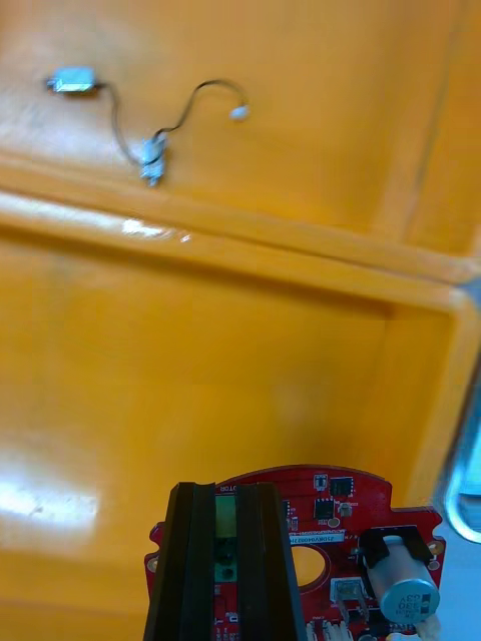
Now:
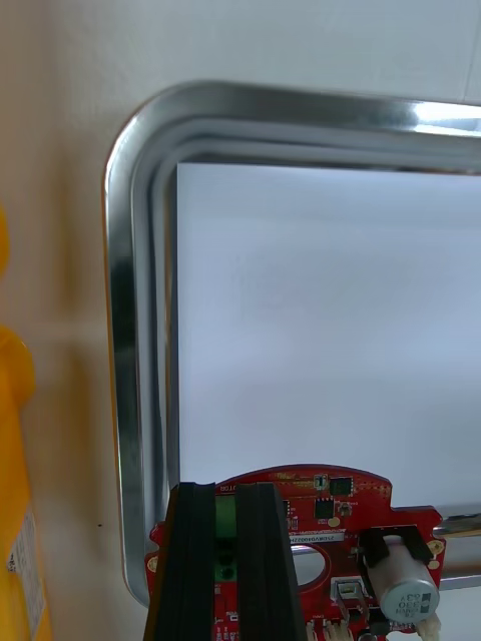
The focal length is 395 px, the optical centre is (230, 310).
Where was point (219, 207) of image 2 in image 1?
out of view
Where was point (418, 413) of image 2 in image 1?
out of view
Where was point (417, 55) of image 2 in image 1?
out of view
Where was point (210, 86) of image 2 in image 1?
out of view
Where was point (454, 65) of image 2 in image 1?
out of view
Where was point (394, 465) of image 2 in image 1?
out of view
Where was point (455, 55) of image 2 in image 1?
out of view
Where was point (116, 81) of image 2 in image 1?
out of view
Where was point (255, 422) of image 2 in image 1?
out of view
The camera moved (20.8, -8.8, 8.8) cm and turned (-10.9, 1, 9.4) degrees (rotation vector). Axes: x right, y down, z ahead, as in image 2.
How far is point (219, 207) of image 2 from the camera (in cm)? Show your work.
In image 1: out of view, so can't triangulate
Estimated depth ≈ 17.2 cm
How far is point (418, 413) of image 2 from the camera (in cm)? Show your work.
In image 1: out of view, so can't triangulate
Estimated depth ≈ 22.5 cm
